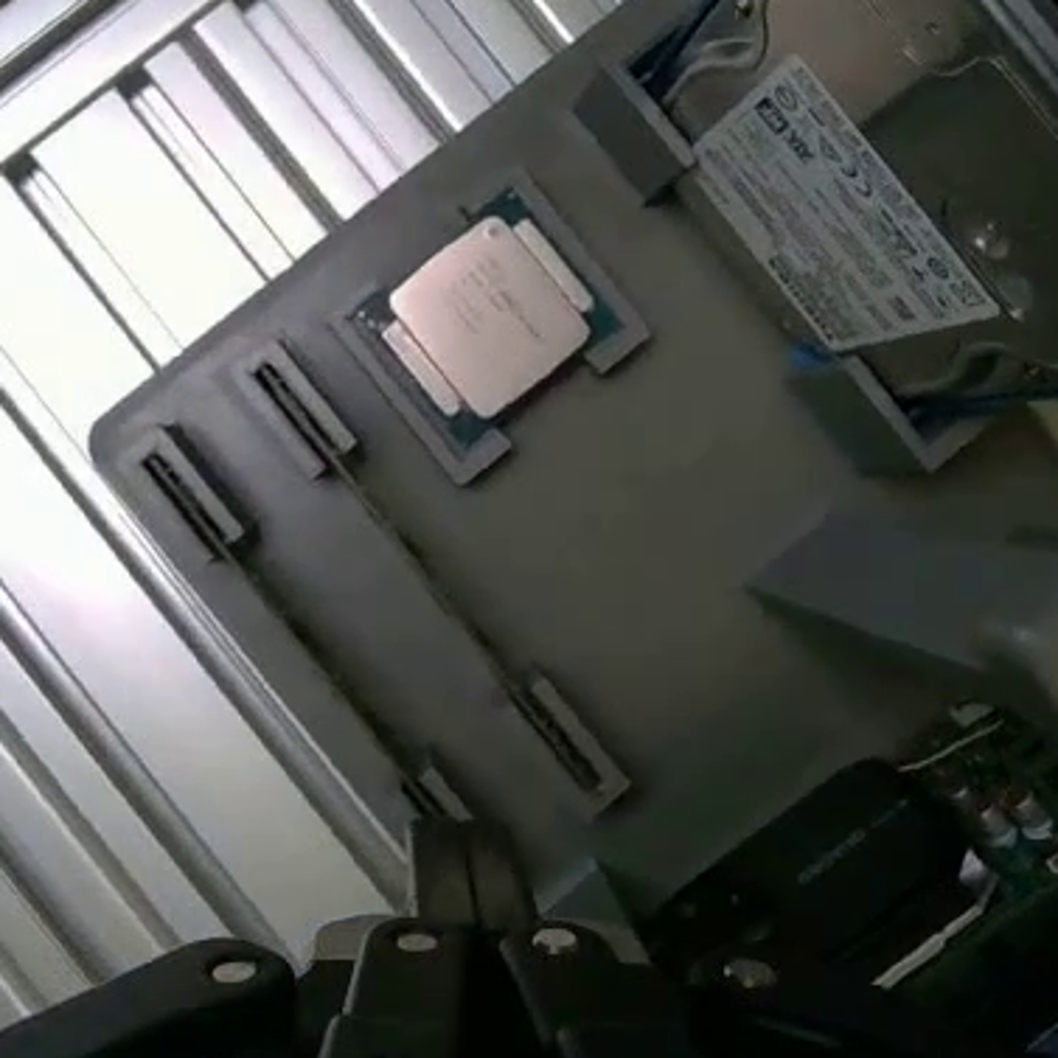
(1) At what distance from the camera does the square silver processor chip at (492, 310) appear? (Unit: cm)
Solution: approx. 28.6 centimetres
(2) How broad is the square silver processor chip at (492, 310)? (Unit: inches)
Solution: approx. 1.9 inches
